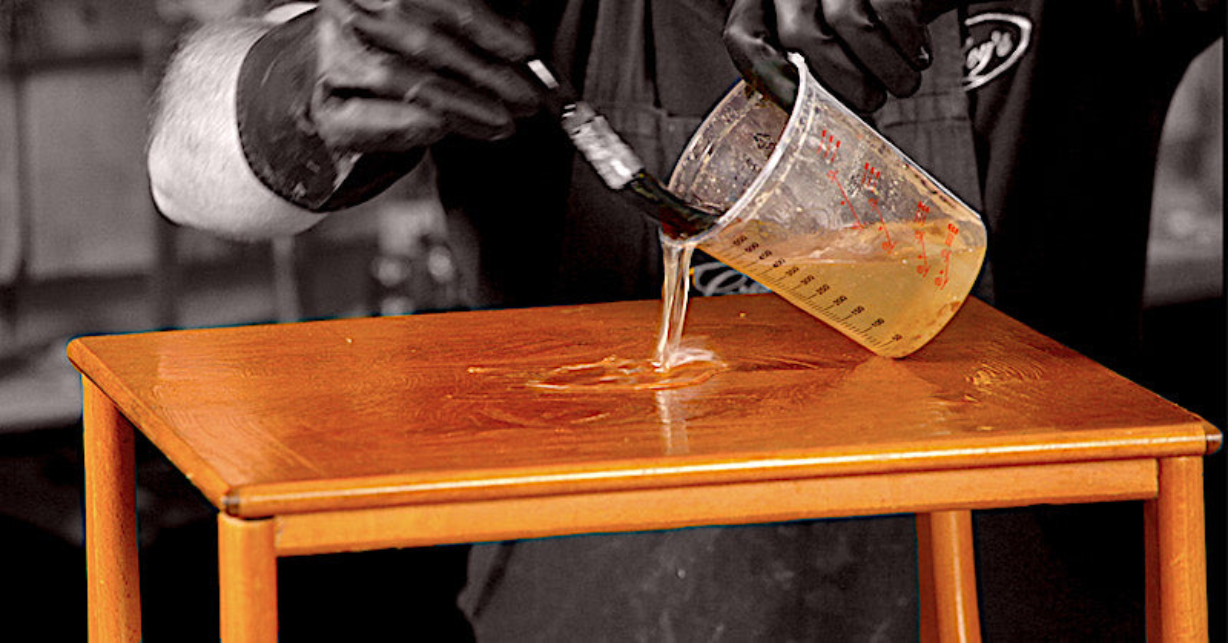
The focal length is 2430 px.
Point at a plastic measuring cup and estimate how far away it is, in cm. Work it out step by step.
Location: (832, 217)
Edges: (700, 128), (958, 306)
Size in pixels = √((958 - 700)² + (306 - 128)²) = 313 px
Real size ≈ 14.0 cm
Depth = focal length · real size / size in pixels = 2430 · 14.0 / 313 = 108.7 cm
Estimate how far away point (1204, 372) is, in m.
1.416
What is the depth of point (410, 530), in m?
0.949
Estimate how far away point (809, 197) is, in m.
1.053
